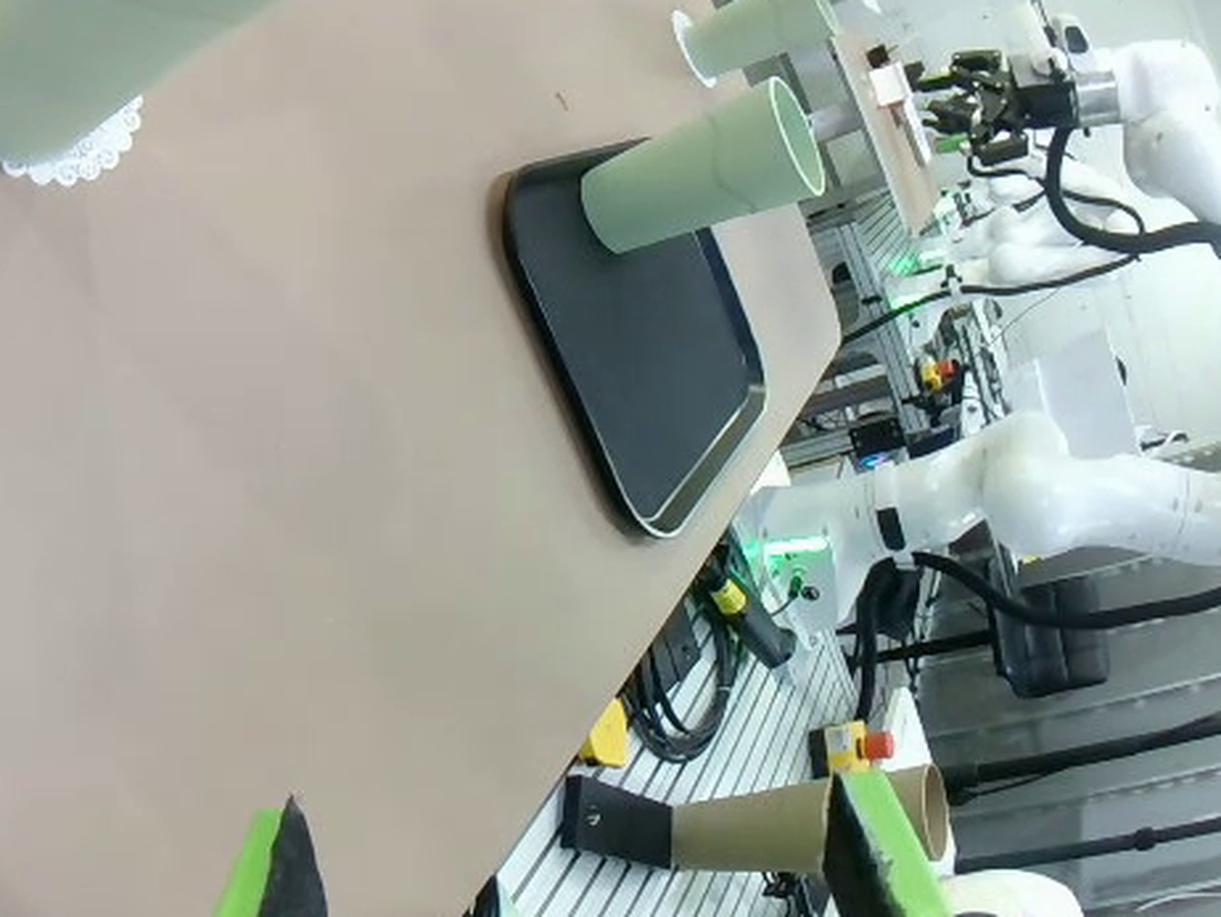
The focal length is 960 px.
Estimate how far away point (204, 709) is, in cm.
32.6
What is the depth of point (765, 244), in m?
1.03
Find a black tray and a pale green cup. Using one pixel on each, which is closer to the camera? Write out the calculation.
Black tray: pixel (643, 326), depth ≈ 70.5 cm
Pale green cup: pixel (743, 159), depth ≈ 58.2 cm
Compare the depths: 58.2 < 70.5
Answer: pale green cup
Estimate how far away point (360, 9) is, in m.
0.50
